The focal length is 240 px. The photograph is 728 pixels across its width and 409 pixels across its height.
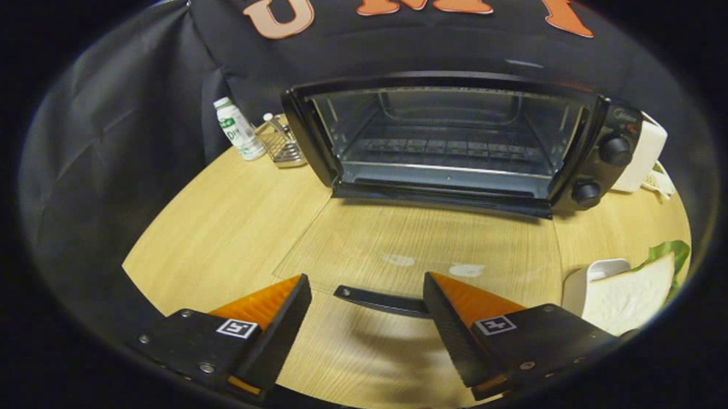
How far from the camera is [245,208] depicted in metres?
0.42

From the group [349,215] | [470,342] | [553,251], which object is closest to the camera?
[470,342]

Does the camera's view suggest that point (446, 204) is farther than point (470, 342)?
Yes

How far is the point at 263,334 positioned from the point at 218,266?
32.6cm

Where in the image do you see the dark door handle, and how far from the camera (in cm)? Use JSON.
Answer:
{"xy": [379, 300], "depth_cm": 23.2}

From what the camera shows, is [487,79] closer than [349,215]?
Yes

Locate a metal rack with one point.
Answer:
(279, 144)

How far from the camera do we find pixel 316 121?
26.3cm

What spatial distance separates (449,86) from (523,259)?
0.728 ft

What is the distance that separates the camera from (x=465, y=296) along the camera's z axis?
10.7 cm

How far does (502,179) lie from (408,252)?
0.15 metres

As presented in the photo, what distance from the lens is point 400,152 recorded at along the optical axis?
0.34 m

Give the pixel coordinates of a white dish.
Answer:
[587,275]

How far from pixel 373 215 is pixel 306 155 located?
132 millimetres

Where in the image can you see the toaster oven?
(456, 139)

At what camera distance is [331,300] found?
0.818 ft

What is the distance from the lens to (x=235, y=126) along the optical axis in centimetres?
48.4

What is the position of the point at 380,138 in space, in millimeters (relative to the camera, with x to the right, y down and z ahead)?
(25, -119, 363)

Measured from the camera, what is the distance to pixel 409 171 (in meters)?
0.32

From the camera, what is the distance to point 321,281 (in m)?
0.27

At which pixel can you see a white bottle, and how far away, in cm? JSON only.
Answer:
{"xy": [237, 128], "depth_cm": 49.1}

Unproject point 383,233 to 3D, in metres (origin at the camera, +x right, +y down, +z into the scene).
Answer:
(0.025, 0.043, 0.305)

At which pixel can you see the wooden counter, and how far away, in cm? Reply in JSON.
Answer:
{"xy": [221, 231], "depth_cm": 39.0}
